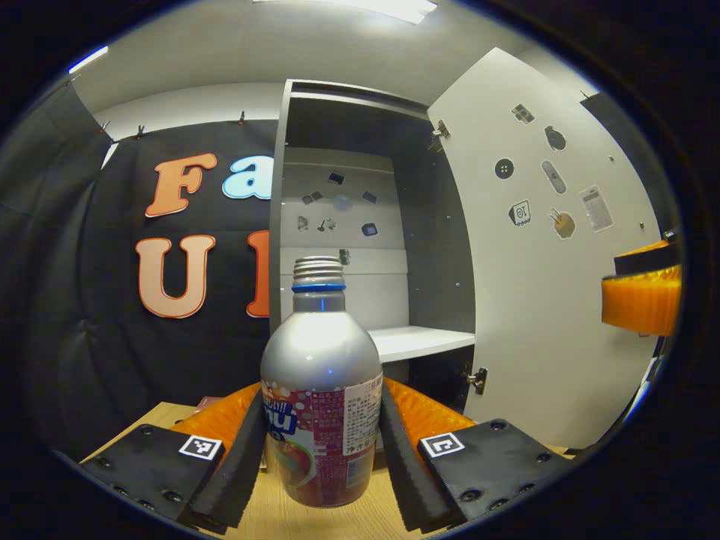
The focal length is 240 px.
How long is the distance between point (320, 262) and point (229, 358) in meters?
0.71

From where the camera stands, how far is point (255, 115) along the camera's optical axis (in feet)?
2.66

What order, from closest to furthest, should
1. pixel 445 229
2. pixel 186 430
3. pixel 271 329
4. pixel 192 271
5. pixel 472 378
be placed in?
1. pixel 186 430
2. pixel 271 329
3. pixel 472 378
4. pixel 445 229
5. pixel 192 271

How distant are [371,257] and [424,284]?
164 millimetres

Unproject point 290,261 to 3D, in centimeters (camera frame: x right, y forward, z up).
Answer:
(-17.3, 58.0, 2.5)

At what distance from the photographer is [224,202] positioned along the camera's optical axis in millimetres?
695

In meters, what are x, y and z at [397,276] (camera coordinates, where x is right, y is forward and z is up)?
(0.107, 0.665, -0.020)

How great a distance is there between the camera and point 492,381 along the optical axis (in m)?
0.33

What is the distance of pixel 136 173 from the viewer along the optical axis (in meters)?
0.58

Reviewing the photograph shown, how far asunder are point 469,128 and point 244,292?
2.520 ft

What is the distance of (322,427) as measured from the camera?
0.08m

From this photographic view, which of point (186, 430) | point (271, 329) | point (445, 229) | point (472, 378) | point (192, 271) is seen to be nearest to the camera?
point (186, 430)

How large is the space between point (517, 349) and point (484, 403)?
0.429 feet

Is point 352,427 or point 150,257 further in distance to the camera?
point 150,257

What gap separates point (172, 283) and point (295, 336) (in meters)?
0.76

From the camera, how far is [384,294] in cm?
64.7

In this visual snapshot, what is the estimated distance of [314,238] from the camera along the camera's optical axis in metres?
0.62

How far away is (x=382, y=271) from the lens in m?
0.65

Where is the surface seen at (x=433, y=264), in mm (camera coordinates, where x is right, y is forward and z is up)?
(178, 557, 15)

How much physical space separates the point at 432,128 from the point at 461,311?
0.49 meters

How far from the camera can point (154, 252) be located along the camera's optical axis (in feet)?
1.91

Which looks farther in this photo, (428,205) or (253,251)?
(253,251)

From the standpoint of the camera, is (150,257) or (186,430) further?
(150,257)
